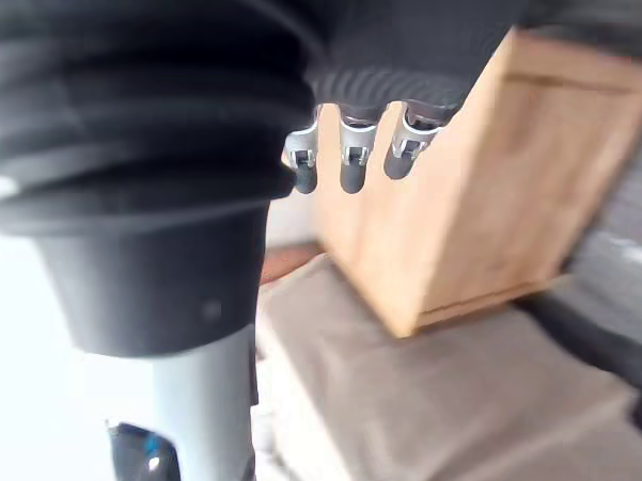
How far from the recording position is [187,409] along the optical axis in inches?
2.66

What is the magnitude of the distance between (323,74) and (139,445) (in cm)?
9.4

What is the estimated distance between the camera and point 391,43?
8.0cm

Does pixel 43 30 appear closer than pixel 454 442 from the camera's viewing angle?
Yes

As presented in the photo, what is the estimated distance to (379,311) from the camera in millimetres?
600

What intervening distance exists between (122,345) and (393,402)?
516 millimetres

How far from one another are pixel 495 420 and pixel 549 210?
1.076 ft

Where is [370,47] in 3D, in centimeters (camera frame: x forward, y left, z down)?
(8.0, -1.2, -4.6)

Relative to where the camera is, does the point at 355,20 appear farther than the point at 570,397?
No

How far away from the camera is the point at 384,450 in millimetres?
446

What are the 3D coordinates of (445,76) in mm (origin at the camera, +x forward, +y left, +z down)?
(98, -36, -48)

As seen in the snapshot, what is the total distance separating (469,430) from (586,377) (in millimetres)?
253

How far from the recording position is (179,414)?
67 mm

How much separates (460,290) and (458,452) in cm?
23.3

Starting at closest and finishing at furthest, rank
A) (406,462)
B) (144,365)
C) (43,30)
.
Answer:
1. (43,30)
2. (144,365)
3. (406,462)

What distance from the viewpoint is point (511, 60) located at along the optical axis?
316 mm

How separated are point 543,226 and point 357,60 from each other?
548 mm

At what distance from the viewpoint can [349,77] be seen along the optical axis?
8.6 cm

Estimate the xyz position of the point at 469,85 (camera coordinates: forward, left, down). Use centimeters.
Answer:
(10.3, -4.6, -4.8)

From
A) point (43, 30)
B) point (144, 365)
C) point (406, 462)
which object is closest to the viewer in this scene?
point (43, 30)

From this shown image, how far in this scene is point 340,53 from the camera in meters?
0.08

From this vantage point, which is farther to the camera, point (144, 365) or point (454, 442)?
point (454, 442)

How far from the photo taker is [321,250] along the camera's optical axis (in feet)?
2.38
